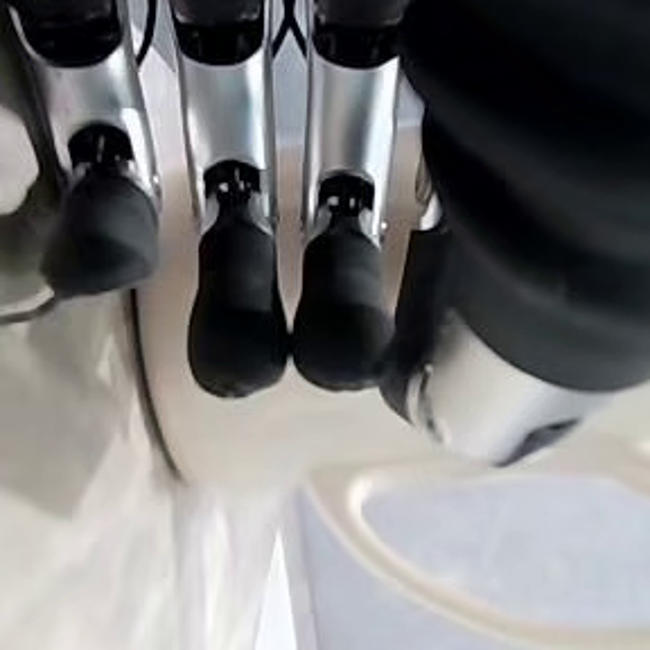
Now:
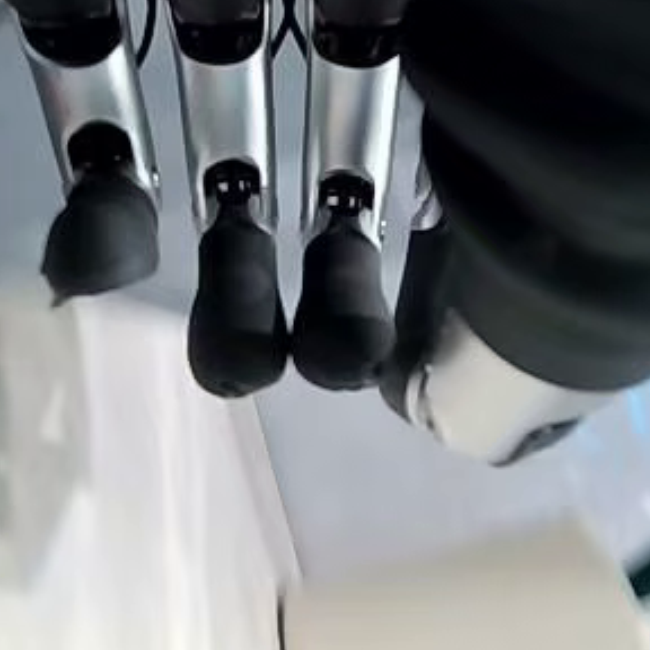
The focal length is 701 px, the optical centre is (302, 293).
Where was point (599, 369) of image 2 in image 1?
on the gripper
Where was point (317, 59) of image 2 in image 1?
on the gripper
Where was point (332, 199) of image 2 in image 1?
on the gripper
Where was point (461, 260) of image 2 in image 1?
on the gripper
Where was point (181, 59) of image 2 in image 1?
on the gripper
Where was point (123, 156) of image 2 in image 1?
on the gripper
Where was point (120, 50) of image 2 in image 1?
on the gripper
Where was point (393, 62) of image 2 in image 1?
on the gripper
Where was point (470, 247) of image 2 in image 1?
on the gripper
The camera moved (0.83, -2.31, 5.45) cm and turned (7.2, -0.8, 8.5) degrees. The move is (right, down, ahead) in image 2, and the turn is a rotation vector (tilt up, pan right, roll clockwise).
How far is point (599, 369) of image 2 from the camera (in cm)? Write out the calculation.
Match in image 1: it moves with the camera, so can't triangulate
Depth by eye ~ 7.8 cm
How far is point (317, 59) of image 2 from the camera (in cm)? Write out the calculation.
Match in image 1: it moves with the camera, so can't triangulate
Depth by eye ~ 11.9 cm
